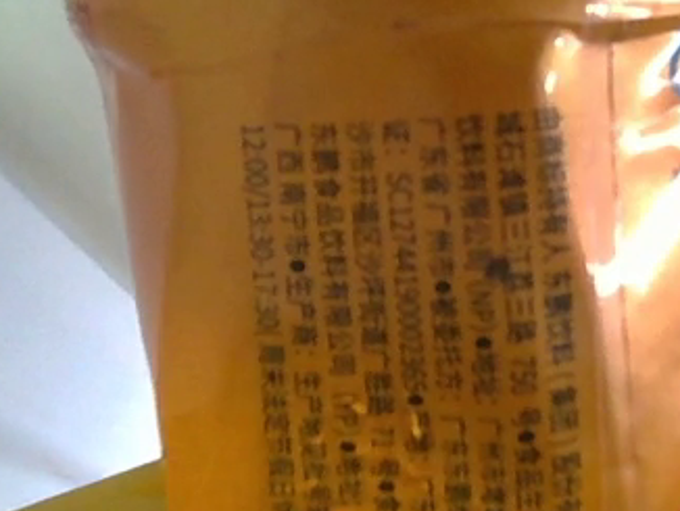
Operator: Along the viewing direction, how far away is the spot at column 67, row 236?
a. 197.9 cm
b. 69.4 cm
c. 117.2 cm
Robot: b. 69.4 cm
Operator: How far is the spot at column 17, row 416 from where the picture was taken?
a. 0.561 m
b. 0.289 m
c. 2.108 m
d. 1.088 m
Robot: a. 0.561 m
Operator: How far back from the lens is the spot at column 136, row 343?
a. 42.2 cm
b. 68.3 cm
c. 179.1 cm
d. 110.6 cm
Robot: b. 68.3 cm
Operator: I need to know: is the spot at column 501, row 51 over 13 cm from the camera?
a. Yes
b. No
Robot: b. No
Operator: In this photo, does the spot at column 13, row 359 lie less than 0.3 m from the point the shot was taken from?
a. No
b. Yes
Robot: a. No
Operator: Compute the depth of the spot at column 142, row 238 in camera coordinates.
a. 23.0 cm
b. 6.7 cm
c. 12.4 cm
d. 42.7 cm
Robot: b. 6.7 cm
